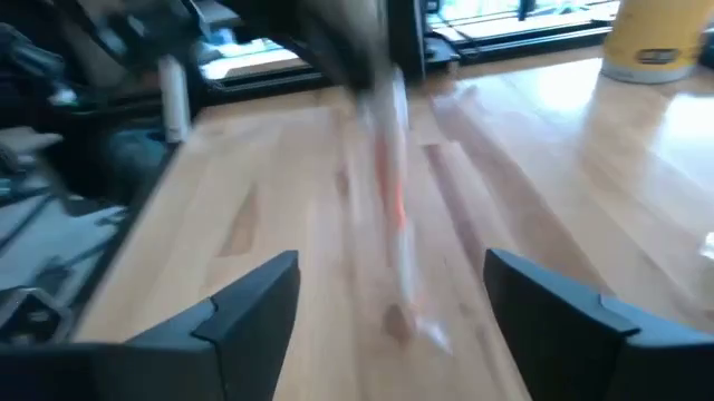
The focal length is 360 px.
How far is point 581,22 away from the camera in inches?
24.47

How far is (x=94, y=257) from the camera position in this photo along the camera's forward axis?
0.334 metres

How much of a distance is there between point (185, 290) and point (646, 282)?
35.0 cm

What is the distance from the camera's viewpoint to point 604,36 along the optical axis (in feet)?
1.900

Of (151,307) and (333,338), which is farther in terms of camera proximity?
(151,307)

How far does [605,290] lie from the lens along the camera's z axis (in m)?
0.251

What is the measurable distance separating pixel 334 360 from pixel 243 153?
1.011ft

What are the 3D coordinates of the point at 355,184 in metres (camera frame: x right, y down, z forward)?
(-0.010, -0.017, 0.381)

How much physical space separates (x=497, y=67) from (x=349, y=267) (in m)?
0.438

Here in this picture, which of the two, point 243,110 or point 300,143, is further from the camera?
point 243,110

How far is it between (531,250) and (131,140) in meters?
1.007

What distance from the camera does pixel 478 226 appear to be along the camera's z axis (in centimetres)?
31.3

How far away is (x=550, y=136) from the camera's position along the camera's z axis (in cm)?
40.5

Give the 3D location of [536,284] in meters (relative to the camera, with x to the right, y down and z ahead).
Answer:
(0.038, 0.019, 0.080)

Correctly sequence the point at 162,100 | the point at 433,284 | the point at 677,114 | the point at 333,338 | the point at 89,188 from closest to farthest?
the point at 333,338 < the point at 433,284 < the point at 677,114 < the point at 162,100 < the point at 89,188

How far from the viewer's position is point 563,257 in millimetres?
276

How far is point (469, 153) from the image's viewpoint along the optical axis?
15.68 inches

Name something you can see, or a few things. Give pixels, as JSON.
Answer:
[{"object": "blurred brush", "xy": [389, 223]}]
